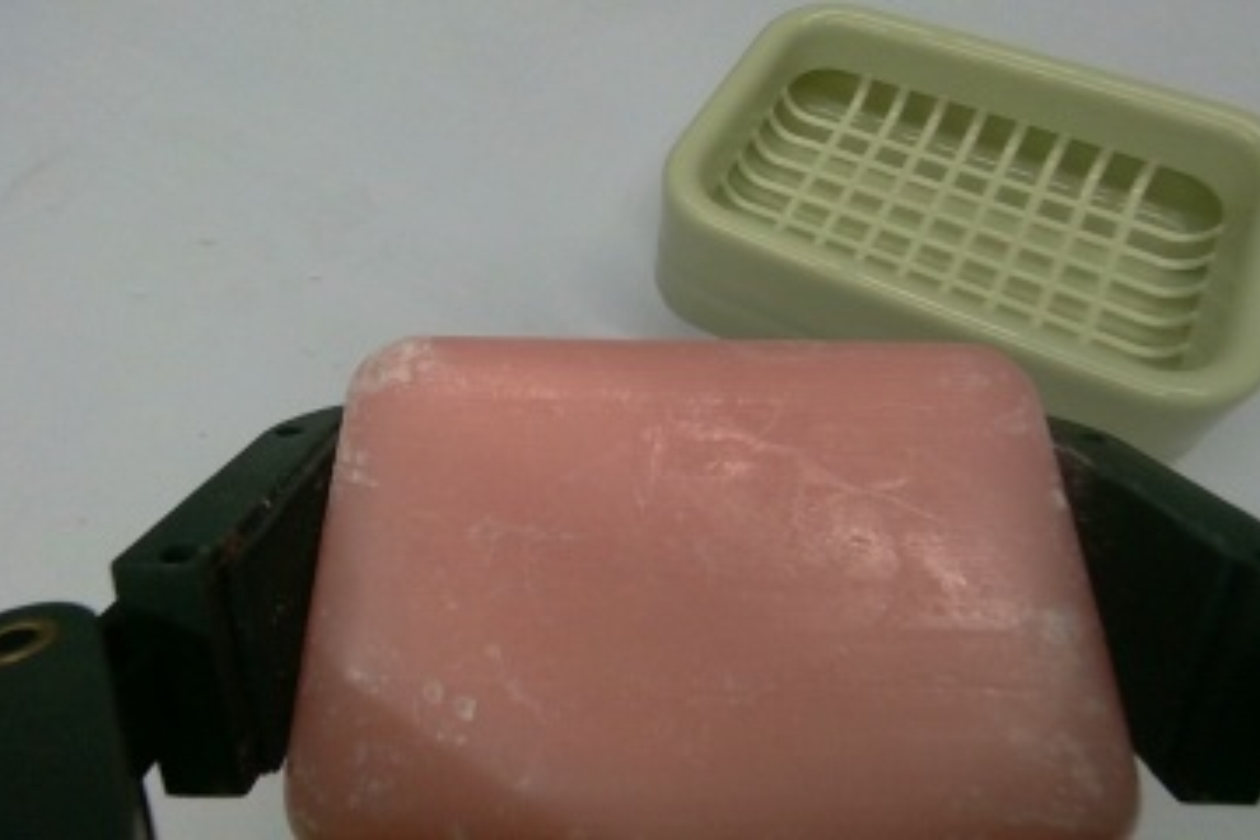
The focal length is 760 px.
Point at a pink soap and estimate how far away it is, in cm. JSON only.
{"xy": [705, 607], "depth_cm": 6.8}
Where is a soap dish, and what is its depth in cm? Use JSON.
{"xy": [932, 183], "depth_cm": 17.9}
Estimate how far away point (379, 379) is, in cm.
8.0
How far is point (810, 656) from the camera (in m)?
0.066
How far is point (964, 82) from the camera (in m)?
0.182
